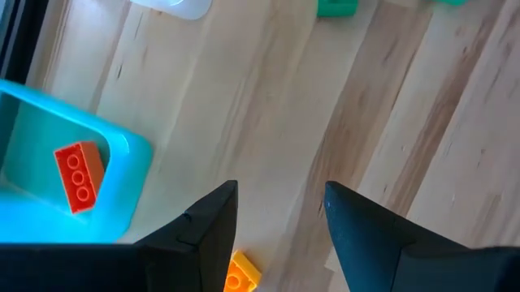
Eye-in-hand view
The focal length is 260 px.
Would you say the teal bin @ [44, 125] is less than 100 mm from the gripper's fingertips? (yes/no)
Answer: No.
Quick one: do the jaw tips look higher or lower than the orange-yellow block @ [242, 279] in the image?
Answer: Higher.
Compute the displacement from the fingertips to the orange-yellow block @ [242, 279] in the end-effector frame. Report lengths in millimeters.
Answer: 27 left; 126 down; 76 forward
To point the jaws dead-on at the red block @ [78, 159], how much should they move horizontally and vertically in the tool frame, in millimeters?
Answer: 184 left; 38 down
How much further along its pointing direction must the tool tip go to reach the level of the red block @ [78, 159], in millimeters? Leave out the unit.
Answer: 131
